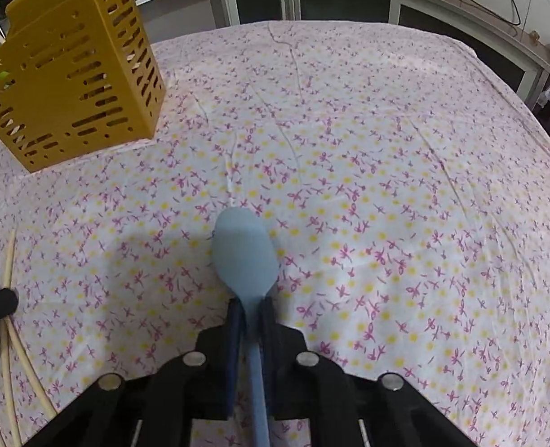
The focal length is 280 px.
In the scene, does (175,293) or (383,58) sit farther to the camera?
(383,58)

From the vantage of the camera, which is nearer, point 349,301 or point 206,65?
point 349,301

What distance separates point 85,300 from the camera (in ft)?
0.419

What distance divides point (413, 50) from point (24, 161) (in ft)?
1.457

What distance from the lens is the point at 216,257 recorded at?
0.438ft

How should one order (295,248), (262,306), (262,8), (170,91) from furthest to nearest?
1. (262,8)
2. (170,91)
3. (295,248)
4. (262,306)

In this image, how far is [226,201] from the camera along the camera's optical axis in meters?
0.156

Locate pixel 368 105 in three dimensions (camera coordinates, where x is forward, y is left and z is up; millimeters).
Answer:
(198, -76, 93)

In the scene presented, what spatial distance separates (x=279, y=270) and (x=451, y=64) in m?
0.334

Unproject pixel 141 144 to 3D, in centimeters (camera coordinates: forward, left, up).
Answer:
(18.9, 10.1, 6.2)

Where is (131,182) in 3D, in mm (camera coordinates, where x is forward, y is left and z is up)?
(170, 97, 29)

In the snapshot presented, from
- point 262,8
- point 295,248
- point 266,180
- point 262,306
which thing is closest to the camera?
point 262,306

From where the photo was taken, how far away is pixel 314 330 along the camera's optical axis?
0.119 metres

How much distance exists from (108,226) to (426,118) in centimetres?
24.9

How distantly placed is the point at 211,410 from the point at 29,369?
0.478ft

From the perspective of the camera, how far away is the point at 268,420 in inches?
3.85

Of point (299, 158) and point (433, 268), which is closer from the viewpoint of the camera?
point (433, 268)

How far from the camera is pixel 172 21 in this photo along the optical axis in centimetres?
78.4

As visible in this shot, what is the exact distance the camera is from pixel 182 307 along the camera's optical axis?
0.126 metres

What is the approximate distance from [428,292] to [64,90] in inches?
10.38

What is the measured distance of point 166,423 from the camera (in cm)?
4.8

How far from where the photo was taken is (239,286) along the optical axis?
12.5 centimetres

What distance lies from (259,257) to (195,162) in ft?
0.274
